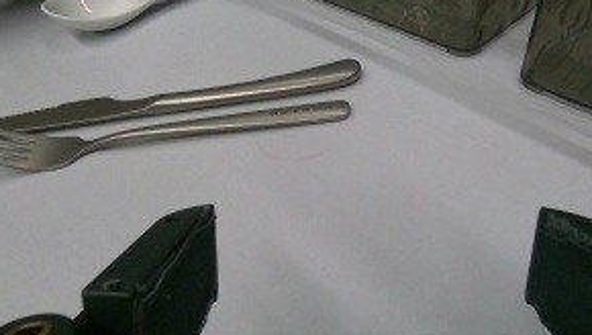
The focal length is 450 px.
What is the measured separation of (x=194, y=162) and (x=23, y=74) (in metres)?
0.161

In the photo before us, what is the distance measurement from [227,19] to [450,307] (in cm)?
24.0

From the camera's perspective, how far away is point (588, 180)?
0.165m

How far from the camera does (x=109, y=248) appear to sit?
0.180 metres

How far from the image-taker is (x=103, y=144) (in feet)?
0.740

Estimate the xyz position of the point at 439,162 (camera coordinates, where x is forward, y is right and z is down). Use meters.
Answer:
(0.184, 0.061, -0.002)

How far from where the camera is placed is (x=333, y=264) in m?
0.157

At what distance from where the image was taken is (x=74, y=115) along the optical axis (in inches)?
9.68

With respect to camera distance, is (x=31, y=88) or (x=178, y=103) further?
(x=31, y=88)

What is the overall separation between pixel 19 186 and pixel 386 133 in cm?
17.3

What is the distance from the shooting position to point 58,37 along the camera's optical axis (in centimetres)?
32.3

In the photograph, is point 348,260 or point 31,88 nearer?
point 348,260

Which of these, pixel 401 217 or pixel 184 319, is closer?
pixel 184 319

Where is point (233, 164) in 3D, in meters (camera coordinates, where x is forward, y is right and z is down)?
(0.203, -0.027, -0.001)

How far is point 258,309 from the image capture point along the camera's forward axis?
0.490 ft

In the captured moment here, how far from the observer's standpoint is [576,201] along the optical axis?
0.159 m

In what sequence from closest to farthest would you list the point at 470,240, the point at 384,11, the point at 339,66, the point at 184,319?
the point at 184,319
the point at 470,240
the point at 339,66
the point at 384,11

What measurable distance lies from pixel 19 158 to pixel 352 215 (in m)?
0.166

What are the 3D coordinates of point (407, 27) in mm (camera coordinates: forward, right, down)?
(255, 64, -79)

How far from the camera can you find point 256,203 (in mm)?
184

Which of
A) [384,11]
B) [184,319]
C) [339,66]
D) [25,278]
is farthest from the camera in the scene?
[384,11]

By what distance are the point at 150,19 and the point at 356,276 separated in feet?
0.829

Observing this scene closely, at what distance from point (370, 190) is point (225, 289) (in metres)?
0.068
